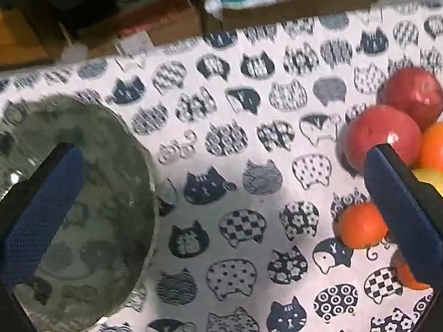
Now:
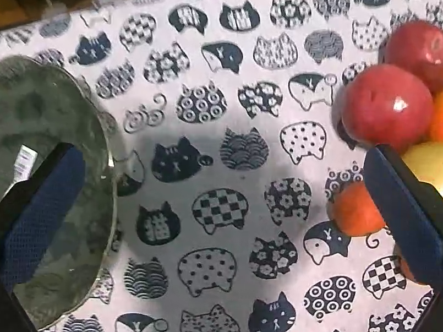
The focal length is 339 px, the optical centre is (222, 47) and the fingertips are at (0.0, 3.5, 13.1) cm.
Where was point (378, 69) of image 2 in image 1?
[376, 109]
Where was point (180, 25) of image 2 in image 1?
[207, 72]
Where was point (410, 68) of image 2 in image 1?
[403, 108]
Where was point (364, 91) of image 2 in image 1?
[363, 128]
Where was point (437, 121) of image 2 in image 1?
[426, 152]
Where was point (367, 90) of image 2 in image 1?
[366, 127]
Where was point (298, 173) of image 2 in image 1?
[308, 197]
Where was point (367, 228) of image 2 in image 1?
[368, 241]
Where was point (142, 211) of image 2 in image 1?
[174, 229]
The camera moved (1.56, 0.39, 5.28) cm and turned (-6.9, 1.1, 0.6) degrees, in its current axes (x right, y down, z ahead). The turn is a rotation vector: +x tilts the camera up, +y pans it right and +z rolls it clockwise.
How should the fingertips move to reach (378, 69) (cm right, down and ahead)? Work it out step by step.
Match in image 1: (376, 109)
Lens distortion: too large to triangulate
Depth by eye ≈ 24.1 cm
Right of the camera ≈ 12.1 cm
Down from the camera ≈ 1.7 cm
Offset = (right, down, depth) - fingertips = (12.1, 1.7, 24.1) - (0.0, 3.5, 13.1) = (12.1, -1.8, 11.0) cm
Is that point where the fingertips would close? no
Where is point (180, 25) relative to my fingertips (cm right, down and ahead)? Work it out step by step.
Match in image 1: (207, 72)
Lens distortion: small
Corrected for the turn = (207, 72) rotated by (6.9, -1.1, -0.6) degrees = (201, 31)
Parallax in x = 201 - 180 = 21 px
Pixels from centre = 201 - 222 = -21 px
Depth = (focal length × move right - pixels from centre × move ahead) / parallax = (339 × 1.56 - (-21) × 5.28) / 21 = (528.84 - (-110.88)) / 21 = 639.72 / 21 = 30.5 cm
Right of the camera = (x - centre x) × depth / focal length = (180 - 222) × 30.5 / 339 = -3.8 cm
Down from the camera = (y - centre y) × depth / focal length = (25 - 47) × 30.5 / 339 = -2.0 cm
Offset = (right, down, depth) - fingertips = (-3.8, -2.0, 30.5) - (0.0, 3.5, 13.1) = (-3.8, -5.5, 17.4) cm
Is that point where the fingertips would close? no
